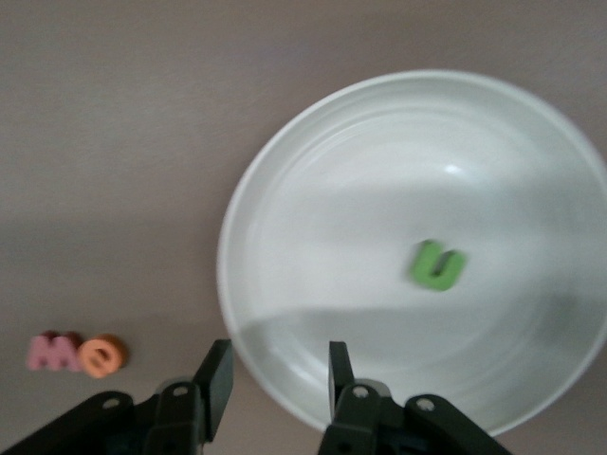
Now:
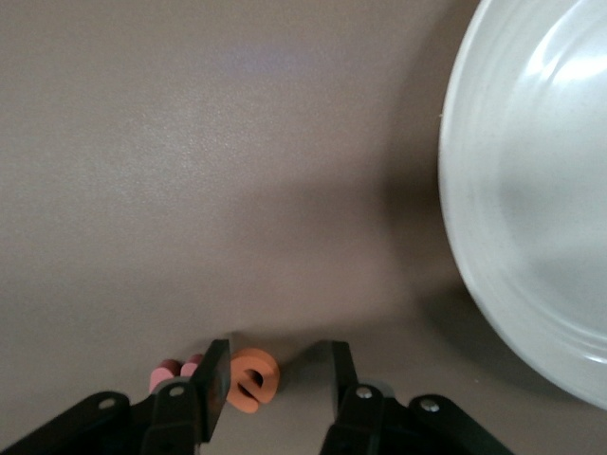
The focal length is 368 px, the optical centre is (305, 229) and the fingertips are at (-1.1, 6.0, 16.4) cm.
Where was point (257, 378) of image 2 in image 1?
[104, 355]
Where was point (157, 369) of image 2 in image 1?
[39, 336]
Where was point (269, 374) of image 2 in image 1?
[118, 354]
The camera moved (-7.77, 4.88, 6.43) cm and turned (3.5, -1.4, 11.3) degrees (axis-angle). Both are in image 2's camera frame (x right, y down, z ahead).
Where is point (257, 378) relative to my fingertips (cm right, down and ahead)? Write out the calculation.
In image 1: (104, 355)
Lens distortion: small
Without the rotation = (104, 355) rotated by (-3.5, 1.4, -11.3) degrees = (141, 416)
Shift in x = 141 - 257 = -116 px
Pixels from centre = 141 - 305 = -164 px
Depth = (focal length * move right - pixels from centre * move ahead) / shift = (368 * (-7.77) - (-164) * 6.43) / (-116) = (-2859.36 - (-1054.52)) / (-116) = -1804.84 / (-116) = 15.6 cm
Right of the camera = (x - centre x) * depth / focal length = (257 - 305) * 15.6 / 368 = -2.0 cm
Down from the camera = (y - centre y) * depth / focal length = (378 - 229) * 15.6 / 368 = 6.3 cm
From the fingertips = (right, down, depth) - fingertips = (-2.0, 6.3, 15.6) - (-1.1, 6.0, 16.4) = (-0.9, 0.3, -0.8) cm
Between the fingers? yes
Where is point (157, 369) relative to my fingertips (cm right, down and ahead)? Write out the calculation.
In image 1: (39, 336)
Lens distortion: small
Without the rotation = (39, 336) rotated by (-3.5, 1.4, -11.3) degrees = (75, 409)
Shift in x = 75 - 157 = -82 px
Pixels from centre = 75 - 305 = -230 px
Depth = (focal length * move right - pixels from centre * move ahead) / shift = (368 * (-7.77) - (-230) * 6.43) / (-82) = (-2859.36 - (-1478.9)) / (-82) = -1380.46 / (-82) = 16.8 cm
Right of the camera = (x - centre x) * depth / focal length = (157 - 305) * 16.8 / 368 = -6.8 cm
Down from the camera = (y - centre y) * depth / focal length = (369 - 229) * 16.8 / 368 = 6.4 cm
From the fingertips = (right, down, depth) - fingertips = (-6.8, 6.4, 16.8) - (-1.1, 6.0, 16.4) = (-5.7, 0.4, 0.4) cm
Between the fingers? no
